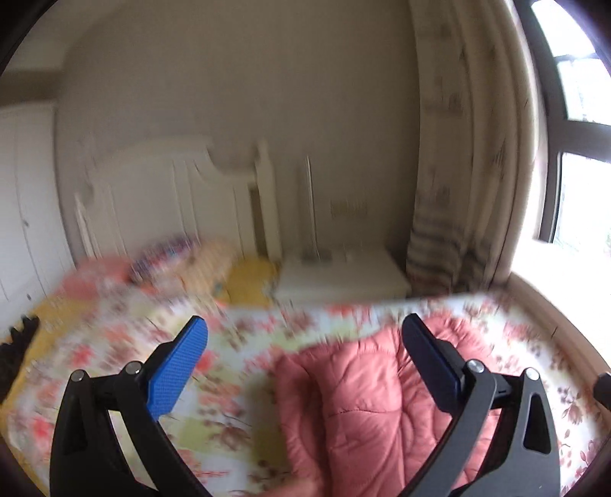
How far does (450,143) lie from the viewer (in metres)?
0.696

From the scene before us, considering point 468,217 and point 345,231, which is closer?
point 468,217

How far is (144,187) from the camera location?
42.65 inches

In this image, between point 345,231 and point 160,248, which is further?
point 345,231

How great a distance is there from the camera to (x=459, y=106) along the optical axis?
62.1 centimetres

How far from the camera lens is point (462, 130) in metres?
0.636

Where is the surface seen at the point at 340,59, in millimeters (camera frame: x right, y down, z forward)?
(174, -920, 846)

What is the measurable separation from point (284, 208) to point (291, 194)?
76 mm

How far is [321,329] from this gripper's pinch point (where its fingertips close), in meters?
0.361

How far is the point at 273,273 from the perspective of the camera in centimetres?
106.0

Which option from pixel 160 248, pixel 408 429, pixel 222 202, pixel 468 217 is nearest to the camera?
pixel 408 429

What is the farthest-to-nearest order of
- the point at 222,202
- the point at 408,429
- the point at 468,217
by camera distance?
the point at 222,202, the point at 468,217, the point at 408,429

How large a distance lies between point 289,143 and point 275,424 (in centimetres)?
107.1

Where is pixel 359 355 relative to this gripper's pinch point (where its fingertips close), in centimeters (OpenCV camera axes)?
(6.0, 7.9, 10.4)

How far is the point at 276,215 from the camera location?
44.54 inches

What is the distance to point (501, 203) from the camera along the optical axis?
44.2 cm

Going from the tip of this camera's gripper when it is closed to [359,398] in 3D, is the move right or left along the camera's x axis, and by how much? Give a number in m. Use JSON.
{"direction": "right", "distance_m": 0.053}

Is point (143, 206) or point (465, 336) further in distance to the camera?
point (143, 206)

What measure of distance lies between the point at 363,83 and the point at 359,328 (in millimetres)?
1065

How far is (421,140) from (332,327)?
82.0cm

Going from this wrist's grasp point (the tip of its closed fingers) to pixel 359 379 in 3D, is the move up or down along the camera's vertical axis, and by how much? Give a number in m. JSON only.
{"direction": "down", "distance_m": 0.093}

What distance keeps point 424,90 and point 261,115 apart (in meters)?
0.752

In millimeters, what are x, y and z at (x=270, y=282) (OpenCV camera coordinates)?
(-140, 129, 977)

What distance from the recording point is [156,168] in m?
1.046

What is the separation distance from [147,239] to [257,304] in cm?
89.0

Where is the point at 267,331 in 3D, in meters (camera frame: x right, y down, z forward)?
(-0.076, 0.168, 0.472)

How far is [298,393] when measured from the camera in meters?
0.242
